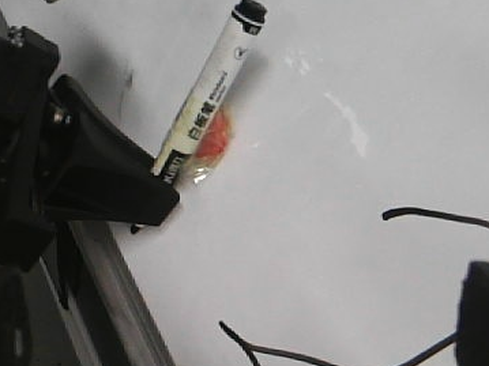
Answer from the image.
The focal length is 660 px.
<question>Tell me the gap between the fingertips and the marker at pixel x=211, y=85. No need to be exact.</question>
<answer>The fingertips are 20 cm from the marker at pixel x=211, y=85.</answer>
